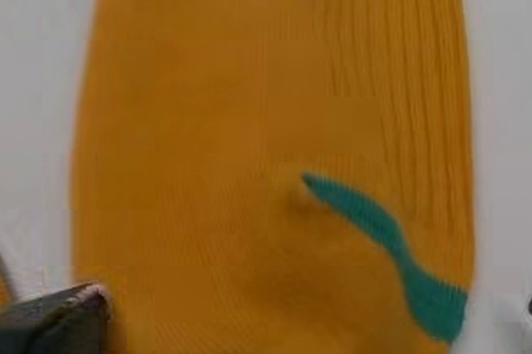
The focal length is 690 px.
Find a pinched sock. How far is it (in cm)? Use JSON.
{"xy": [273, 259], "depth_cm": 10.0}
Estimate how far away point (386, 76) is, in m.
0.133
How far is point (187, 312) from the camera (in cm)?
10.2
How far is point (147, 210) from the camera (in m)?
0.113
